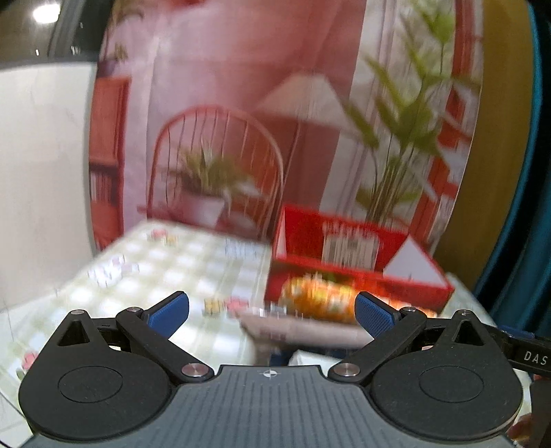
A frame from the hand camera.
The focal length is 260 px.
How far is the spot at (245, 276) from me, looking through this camera?
~0.512 m.
Which is at a greater distance from the camera, the spot at (339, 400) or the spot at (80, 231)?
The spot at (80, 231).
Is the spot at (301, 247) more remote from the camera than the spot at (52, 254)? True or false?
False.
Please report the distance between the lens and the spot at (351, 120).
~0.578 m.
